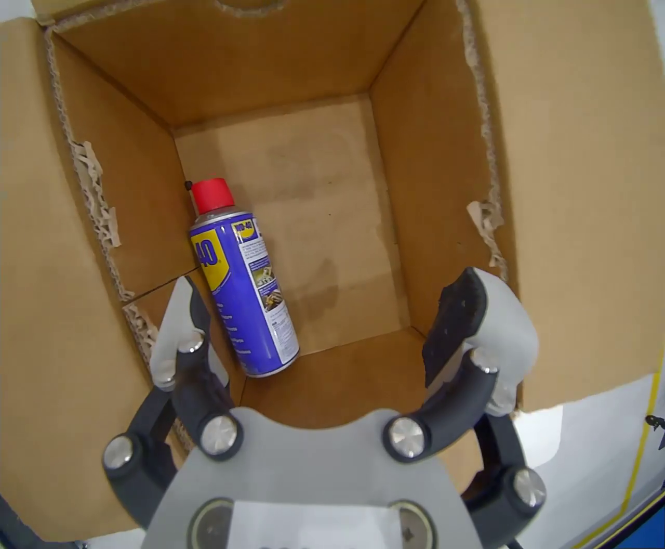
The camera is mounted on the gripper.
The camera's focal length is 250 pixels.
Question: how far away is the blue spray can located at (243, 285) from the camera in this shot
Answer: 0.225 meters

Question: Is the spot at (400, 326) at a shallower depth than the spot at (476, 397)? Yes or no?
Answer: no

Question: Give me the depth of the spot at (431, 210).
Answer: 0.216 meters

